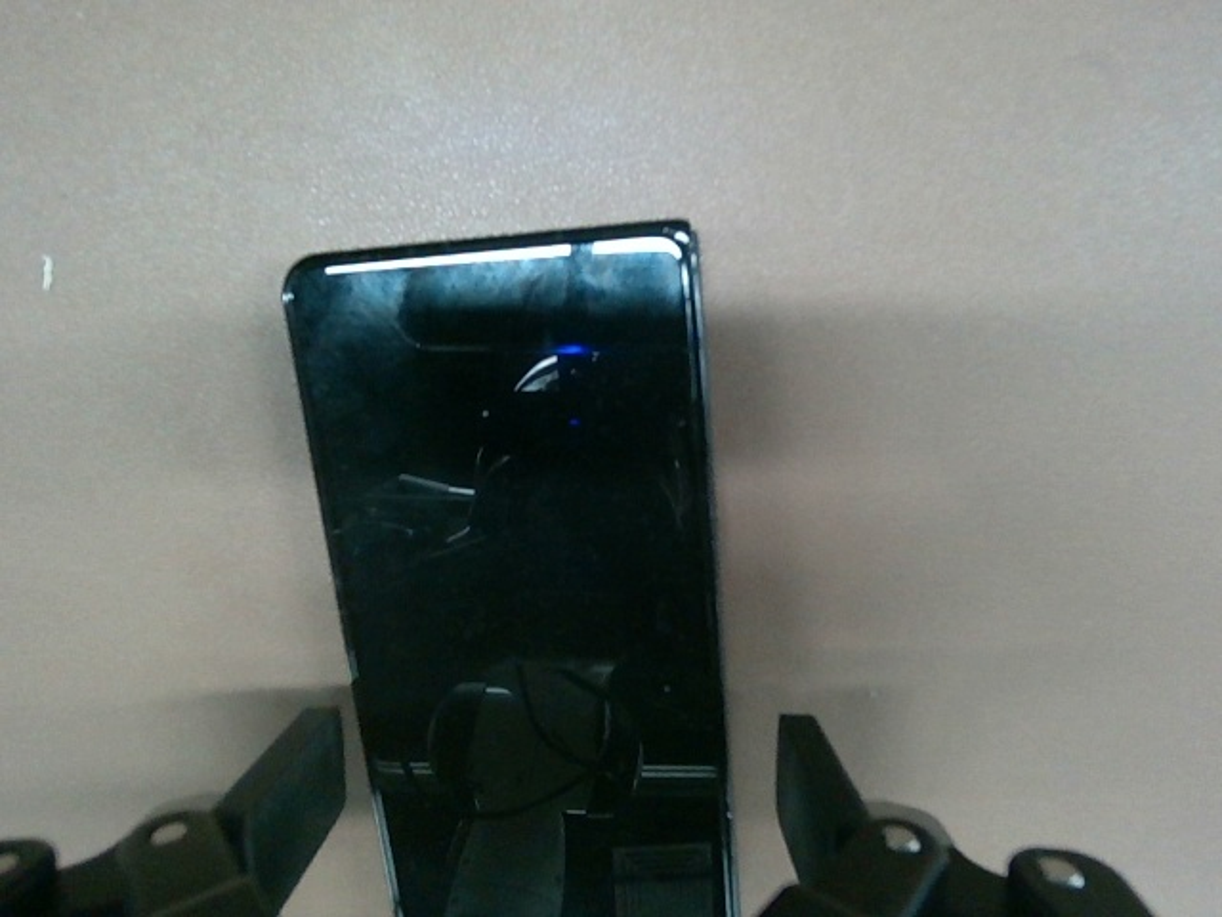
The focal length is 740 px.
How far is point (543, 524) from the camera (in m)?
0.131
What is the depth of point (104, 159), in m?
0.125
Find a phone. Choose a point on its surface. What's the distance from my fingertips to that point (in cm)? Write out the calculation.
Where the fingertips would meet: pixel (567, 730), depth ~ 16.4 cm
Phone: pixel (503, 390), depth ~ 12.6 cm
Forward = object depth - fingertip depth = 12.6 - 16.4 = -3.8 cm
Right of the fingertips ~ -0.8 cm
Down from the fingertips ~ -7.2 cm
Straight-line distance = sqrt(forward**2 + right**2 + down**2) = sqrt((-3.8)**2 + (-0.8)**2 + (-7.2)**2) = 8.2 cm
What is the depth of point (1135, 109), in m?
0.130
